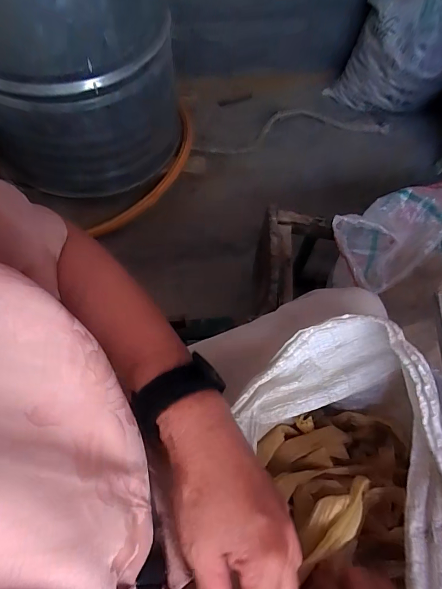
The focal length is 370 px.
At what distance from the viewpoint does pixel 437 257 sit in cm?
60.7

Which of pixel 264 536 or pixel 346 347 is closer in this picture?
pixel 264 536

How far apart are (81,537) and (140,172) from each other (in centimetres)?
105.1

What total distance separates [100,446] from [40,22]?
0.84 m

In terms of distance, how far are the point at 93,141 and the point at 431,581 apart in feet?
3.40

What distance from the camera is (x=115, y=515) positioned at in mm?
153

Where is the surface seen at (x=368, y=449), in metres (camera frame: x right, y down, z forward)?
(0.183, 0.194, 0.440)

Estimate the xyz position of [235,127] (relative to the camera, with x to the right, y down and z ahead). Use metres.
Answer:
(0.054, -0.611, 1.444)

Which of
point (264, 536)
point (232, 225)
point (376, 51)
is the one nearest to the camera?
point (264, 536)

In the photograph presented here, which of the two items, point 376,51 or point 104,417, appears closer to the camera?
point 104,417

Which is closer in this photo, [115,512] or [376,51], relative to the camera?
[115,512]

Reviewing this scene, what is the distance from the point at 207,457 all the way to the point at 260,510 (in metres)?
0.04

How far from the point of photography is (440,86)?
122.1 centimetres

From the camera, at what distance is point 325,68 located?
4.906ft

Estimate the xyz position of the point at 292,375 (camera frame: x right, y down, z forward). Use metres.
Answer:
(0.070, 0.081, 0.355)

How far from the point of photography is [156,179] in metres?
1.14

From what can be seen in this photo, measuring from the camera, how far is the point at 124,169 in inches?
41.22

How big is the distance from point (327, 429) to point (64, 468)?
35.1cm

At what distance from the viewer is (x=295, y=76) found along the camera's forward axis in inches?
57.08

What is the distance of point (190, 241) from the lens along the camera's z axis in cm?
107.9

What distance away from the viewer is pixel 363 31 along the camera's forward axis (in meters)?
1.35

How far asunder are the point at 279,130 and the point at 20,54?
2.753 feet

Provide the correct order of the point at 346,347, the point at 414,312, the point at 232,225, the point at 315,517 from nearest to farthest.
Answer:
1. the point at 315,517
2. the point at 346,347
3. the point at 414,312
4. the point at 232,225
